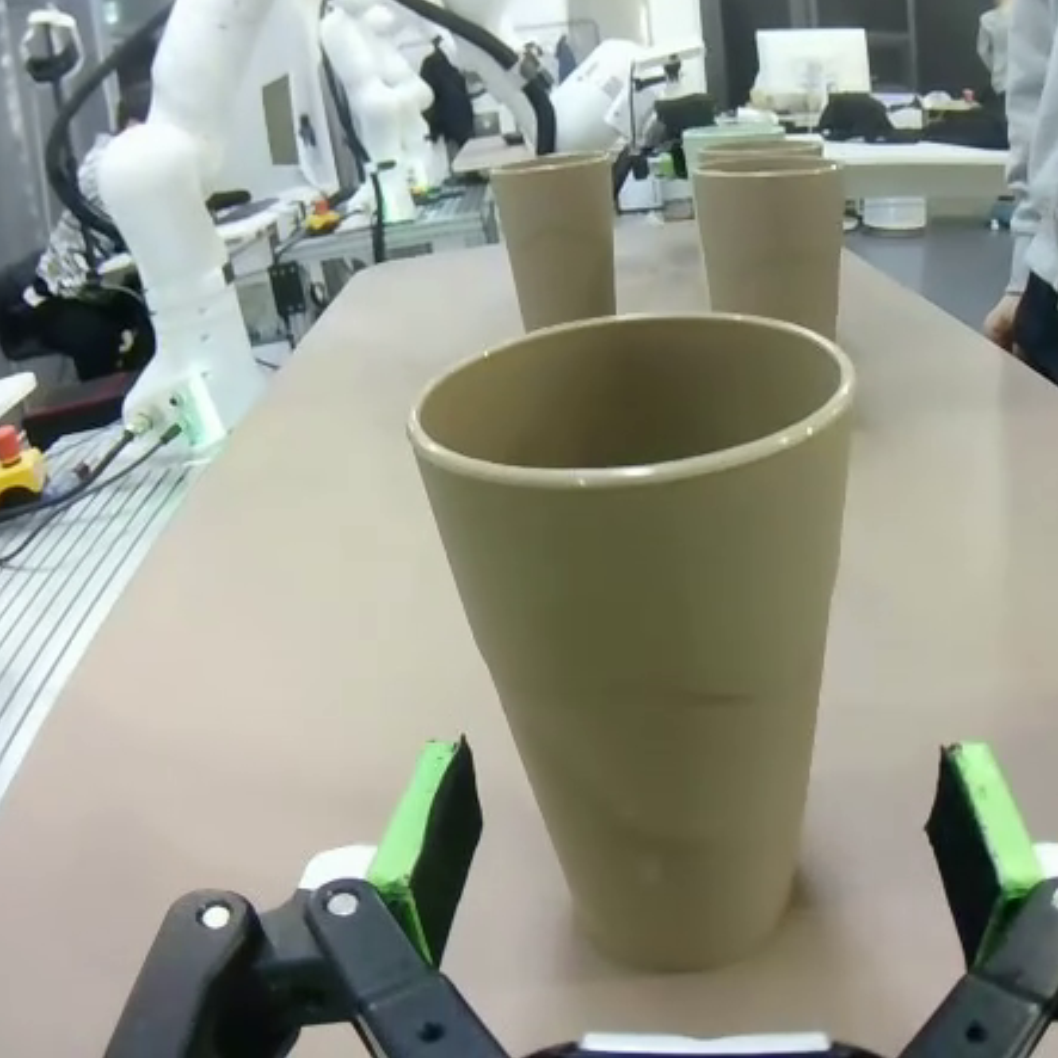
How wide is the tan-brown cup located at (636, 474) from the gripper's point of view?
A) 0.110 m
B) 0.073 m
B
Seen from the camera, which is farther off, the tan cup located at (552, 199) or the tan-brown cup located at (636, 474)?
A) the tan-brown cup
B) the tan cup
B
